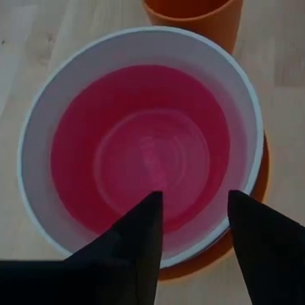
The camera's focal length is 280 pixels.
If the end effector travels 5 cm straight along where it's pointed, does it stop short of the magenta-pink bowl at 146,145? (yes/no)
yes

In this picture, the magenta-pink bowl at 146,145 is left of the gripper or right? Reply in plain English.
I'd say left.

